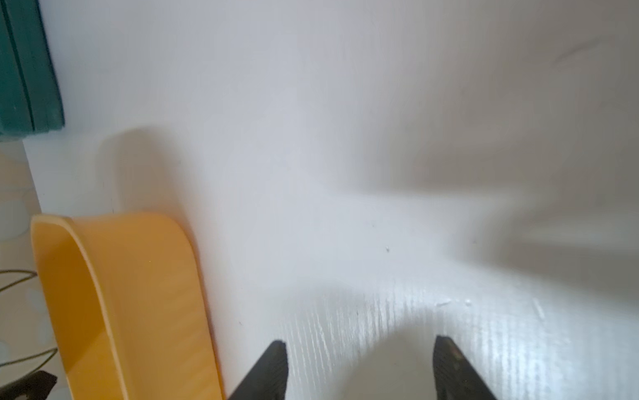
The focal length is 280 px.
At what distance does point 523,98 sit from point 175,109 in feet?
0.747

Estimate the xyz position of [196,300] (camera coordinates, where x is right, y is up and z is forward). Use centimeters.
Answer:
(-9.8, -7.6, 24.2)

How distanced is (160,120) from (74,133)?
201 mm

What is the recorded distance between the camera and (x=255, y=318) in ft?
0.707

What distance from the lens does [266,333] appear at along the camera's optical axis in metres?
0.210

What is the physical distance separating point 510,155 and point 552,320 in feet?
0.200

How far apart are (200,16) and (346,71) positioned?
4.70 inches

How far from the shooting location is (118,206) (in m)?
0.332

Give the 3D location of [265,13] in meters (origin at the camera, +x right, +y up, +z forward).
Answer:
(-0.028, 0.095, 0.156)

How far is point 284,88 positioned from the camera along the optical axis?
15.6cm

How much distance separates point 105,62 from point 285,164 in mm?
234

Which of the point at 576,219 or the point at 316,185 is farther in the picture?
the point at 316,185

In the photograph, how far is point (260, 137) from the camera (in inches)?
6.90

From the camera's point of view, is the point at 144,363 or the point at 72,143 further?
the point at 72,143

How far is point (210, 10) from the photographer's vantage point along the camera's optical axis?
183 millimetres

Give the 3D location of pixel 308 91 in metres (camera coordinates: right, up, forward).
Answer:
(-0.005, 0.053, 0.147)

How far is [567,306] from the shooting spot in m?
0.091

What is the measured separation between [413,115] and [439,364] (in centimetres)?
8.9

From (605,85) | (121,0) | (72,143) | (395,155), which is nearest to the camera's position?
(605,85)

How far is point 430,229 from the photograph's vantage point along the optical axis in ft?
0.391

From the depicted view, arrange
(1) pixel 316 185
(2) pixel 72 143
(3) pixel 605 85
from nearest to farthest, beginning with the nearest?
(3) pixel 605 85 < (1) pixel 316 185 < (2) pixel 72 143

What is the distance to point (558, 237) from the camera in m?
0.090

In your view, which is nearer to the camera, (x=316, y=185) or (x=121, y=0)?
(x=316, y=185)
